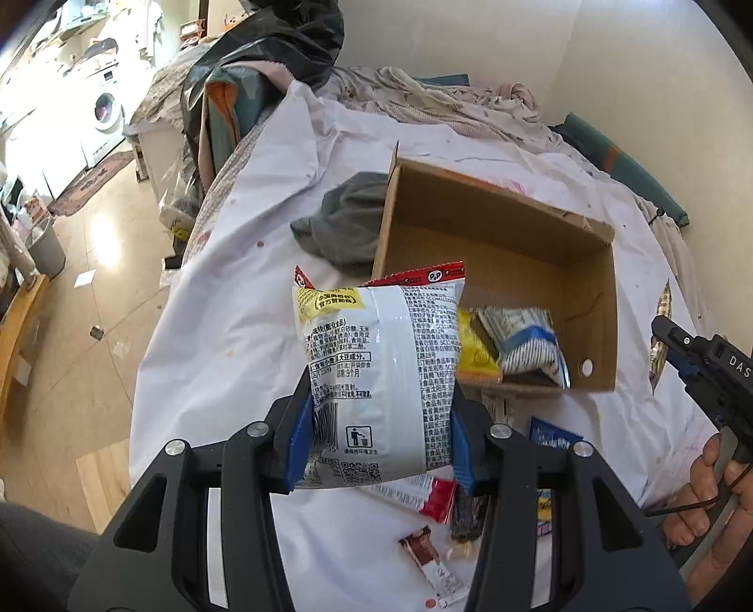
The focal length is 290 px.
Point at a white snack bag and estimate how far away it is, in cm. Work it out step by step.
Position in the image: (381, 367)
Edge pixels: (311, 385), (453, 385)
Size in pixels = 453 − 311 = 142 px
Real size ≈ 4.9 cm
Distance = focal length × real size ÷ size in pixels = 290 × 4.9 ÷ 142 = 10.0 cm
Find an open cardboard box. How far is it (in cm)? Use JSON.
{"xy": [518, 221], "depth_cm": 29.1}
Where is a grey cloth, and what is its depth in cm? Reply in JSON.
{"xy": [348, 221], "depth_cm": 36.9}
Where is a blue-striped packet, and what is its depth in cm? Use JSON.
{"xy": [527, 344], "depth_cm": 27.2}
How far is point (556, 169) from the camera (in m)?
0.685
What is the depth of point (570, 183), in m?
0.658
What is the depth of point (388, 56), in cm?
114.5
